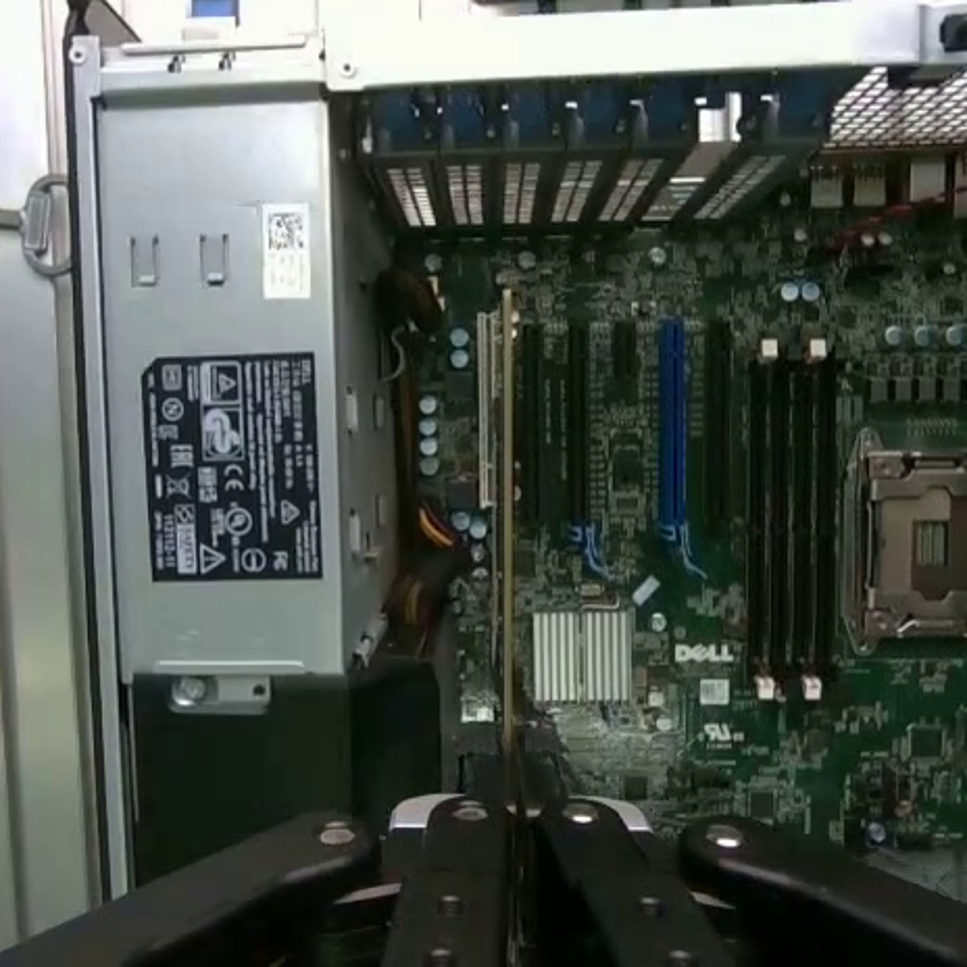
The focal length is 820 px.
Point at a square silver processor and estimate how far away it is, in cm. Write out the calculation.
Pixel: (932, 513)
Endpoints: (930, 451), (930, 636)
Size in the image = 636 - 451 = 185 px
Actual size ~ 8.3 cm
Distance from the camera = focal length * actual size / size in the image = 820 * 8.3 / 185 = 36.8 cm
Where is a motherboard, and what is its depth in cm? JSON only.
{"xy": [811, 488], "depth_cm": 36.7}
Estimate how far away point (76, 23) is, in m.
0.23
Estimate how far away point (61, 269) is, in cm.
39.5
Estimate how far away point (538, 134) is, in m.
0.26
